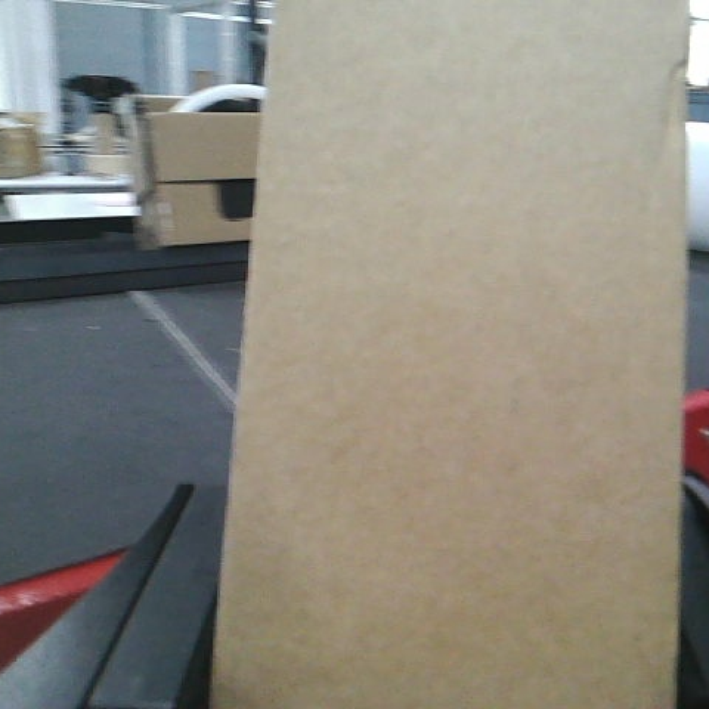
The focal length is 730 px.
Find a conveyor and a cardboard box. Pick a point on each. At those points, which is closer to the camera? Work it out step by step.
Conveyor: at (87, 401), depth ≈ 90.3 cm
Cardboard box: at (455, 296), depth ≈ 8.4 cm
Comparison: 8.4 < 90.3
Answer: cardboard box
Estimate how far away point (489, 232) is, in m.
0.08
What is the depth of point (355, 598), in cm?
8.2
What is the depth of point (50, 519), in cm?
70.1
